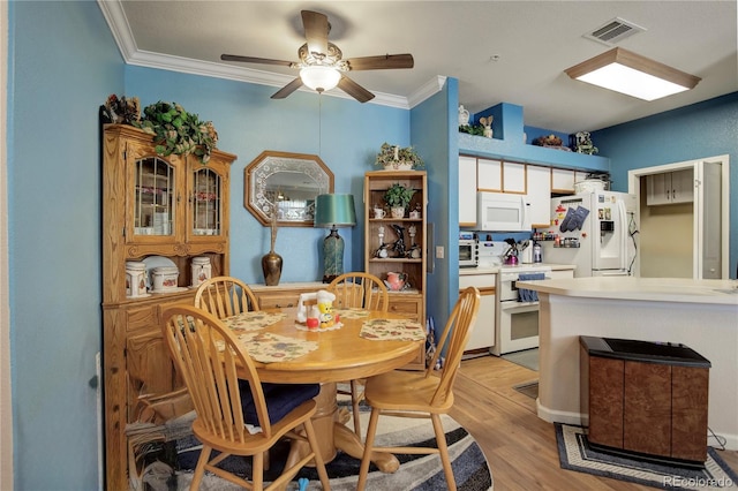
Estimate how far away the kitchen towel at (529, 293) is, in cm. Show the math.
Edges: (531, 272), (531, 302)
Physical size: about 30.0 cm
Apparent size = 302 - 272 = 30 px
Focal length: about 360 px
Distance from the camera = focal length * physical size / apparent size = 360 * 30.0 / 30 = 360.0 cm
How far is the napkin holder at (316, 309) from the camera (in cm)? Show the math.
Edges: (296, 314), (334, 314)
Physical size: about 18.8 cm
Apparent size = 334 - 296 = 38 px
Distance from the camera = focal length * physical size / apparent size = 360 * 18.8 / 38 = 178.1 cm
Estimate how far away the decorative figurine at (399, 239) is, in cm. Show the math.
Edges: (398, 224), (399, 257)
Physical size: about 32.2 cm
Apparent size = sqrt((399 - 398)^2 + (257 - 224)^2) = 33 px
Distance from the camera = focal length * physical size / apparent size = 360 * 32.2 / 33 = 351.3 cm
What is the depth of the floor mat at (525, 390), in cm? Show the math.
Edges: (513, 388), (538, 388)
Physical size: about 19.5 cm
Apparent size = 538 - 513 = 25 px
Distance from the camera = focal length * physical size / apparent size = 360 * 19.5 / 25 = 280.8 cm
